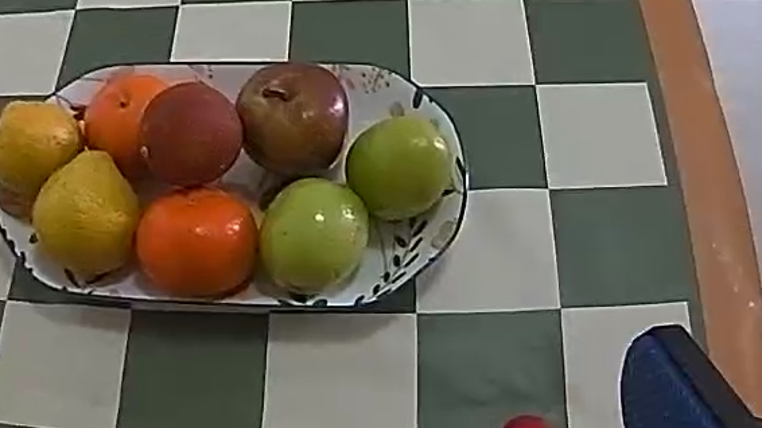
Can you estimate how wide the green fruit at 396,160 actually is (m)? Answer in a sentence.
That'd be about 0.054 m.

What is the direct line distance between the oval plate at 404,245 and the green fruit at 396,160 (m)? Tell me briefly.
Estimated: 0.051 m.

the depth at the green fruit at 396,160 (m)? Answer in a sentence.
It's 0.424 m away.

